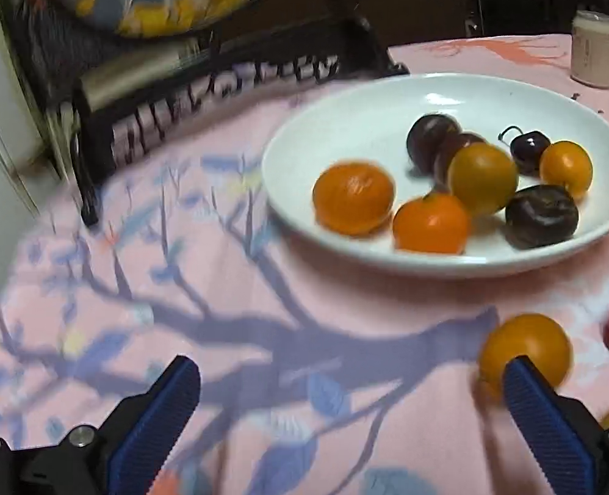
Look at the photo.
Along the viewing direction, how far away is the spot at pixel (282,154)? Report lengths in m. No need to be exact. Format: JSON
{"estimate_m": 0.26}
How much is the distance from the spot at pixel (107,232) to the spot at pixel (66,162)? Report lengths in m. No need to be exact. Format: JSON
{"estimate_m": 1.11}
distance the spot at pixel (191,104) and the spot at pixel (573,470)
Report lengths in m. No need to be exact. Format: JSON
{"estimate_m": 0.44}
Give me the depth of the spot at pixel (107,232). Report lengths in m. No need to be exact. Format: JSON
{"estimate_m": 0.32}
